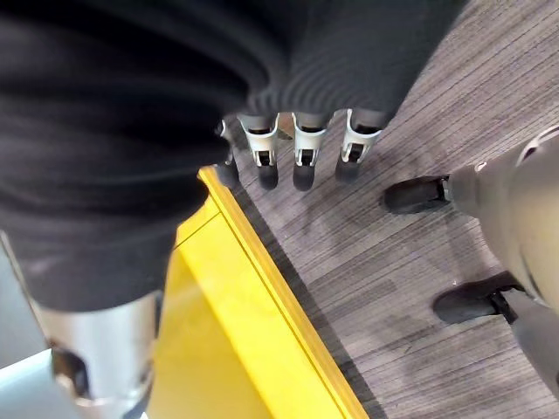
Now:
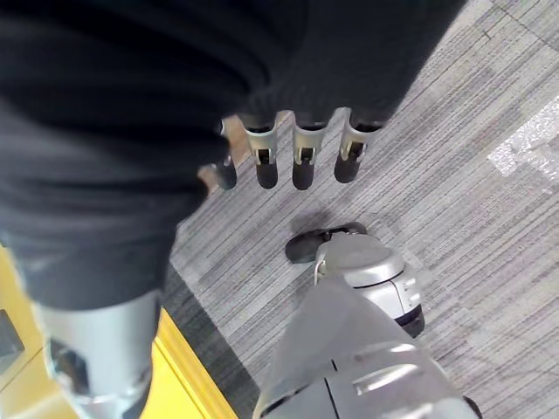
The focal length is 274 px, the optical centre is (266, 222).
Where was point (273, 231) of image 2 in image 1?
[373, 183]
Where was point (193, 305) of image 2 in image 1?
[276, 249]
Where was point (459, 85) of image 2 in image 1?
out of view
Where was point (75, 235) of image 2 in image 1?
on the gripper
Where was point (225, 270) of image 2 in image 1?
[313, 219]
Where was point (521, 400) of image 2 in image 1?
out of view
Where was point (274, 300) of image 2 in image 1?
[363, 255]
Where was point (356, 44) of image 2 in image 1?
on the gripper
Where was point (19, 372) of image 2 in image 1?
hidden
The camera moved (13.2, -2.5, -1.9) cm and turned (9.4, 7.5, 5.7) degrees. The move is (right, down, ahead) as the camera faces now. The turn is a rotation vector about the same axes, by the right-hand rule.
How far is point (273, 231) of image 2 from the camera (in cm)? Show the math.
Same point in image 1: (373, 183)
Lens distortion: small
Corrected for the turn = (373, 183) rotated by (-9.4, -7.5, -5.7) degrees = (330, 221)
Disparity in x = 330 − 273 = 57 px
Pixels from centre = 330 − 266 = 64 px
Depth = (focal length × move right − pixels from centre × move ahead) ÷ disparity = (274 × 13.2 − 64 × (-1.9)) ÷ 57 = (3616.8 − (-121.6)) ÷ 57 = 3738.4 ÷ 57 = 65.6 cm
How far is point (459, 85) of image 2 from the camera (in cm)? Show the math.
Same point in image 1: out of view, so can't triangulate
Depth by eye ≈ 57.0 cm
